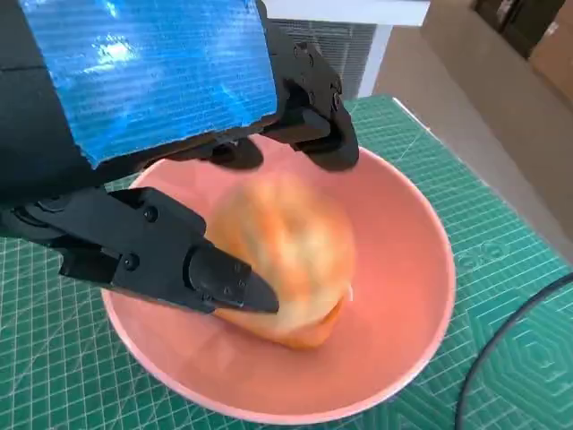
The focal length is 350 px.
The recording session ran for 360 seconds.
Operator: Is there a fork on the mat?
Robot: No, there's no fork.
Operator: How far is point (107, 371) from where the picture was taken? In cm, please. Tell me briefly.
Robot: It's about 23.2 centimetres away.
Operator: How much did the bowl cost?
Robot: The photo doesn't show what the bowl cost, so I can't tell.
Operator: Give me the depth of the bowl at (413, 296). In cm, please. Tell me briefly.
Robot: About 21.5 centimetres.
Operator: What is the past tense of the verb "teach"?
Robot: Taught
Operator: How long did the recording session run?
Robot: 360 seconds
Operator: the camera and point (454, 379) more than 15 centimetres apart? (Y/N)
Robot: Y
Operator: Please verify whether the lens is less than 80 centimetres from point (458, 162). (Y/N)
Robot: Y
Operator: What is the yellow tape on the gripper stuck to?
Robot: The tape is blue, not yellow, and it is stuck to the black body of the gripper.
